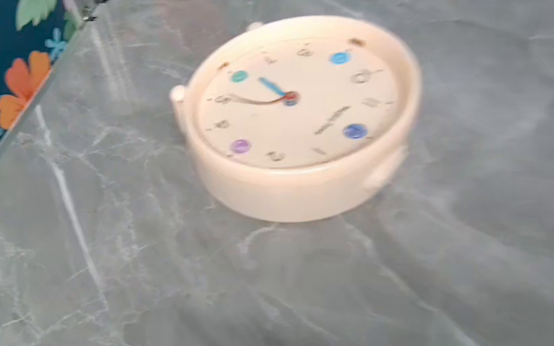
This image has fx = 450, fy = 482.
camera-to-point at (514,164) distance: 0.298 m
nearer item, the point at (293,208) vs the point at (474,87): the point at (293,208)
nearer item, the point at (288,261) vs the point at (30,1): the point at (288,261)
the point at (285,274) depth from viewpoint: 0.256 m
